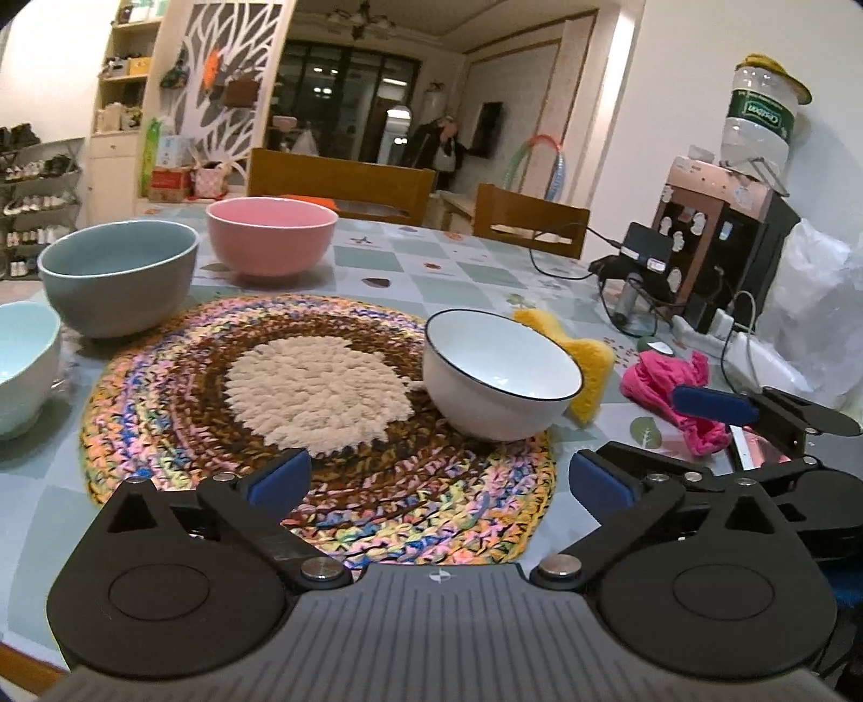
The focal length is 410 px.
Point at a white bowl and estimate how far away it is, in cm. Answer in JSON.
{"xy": [502, 373], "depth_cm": 30.4}
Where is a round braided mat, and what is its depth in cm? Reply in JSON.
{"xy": [178, 378], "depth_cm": 24.5}
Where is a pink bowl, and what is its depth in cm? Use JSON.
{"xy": [270, 238], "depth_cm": 37.2}
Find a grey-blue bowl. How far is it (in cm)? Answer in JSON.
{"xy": [119, 276], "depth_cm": 21.3}
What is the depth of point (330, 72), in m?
4.239
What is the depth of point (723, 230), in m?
0.587
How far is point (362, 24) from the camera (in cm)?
301.7
